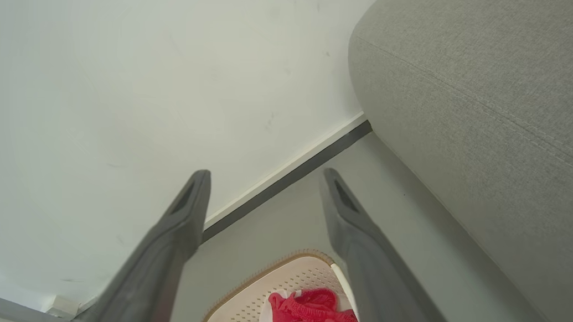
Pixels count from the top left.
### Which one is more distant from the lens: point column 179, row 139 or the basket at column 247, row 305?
Point column 179, row 139

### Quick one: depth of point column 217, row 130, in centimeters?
62.0 cm

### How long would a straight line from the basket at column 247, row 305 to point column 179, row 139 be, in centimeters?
37.4 cm

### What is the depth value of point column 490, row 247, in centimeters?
30.1 cm

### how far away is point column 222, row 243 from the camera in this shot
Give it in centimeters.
78.1 cm

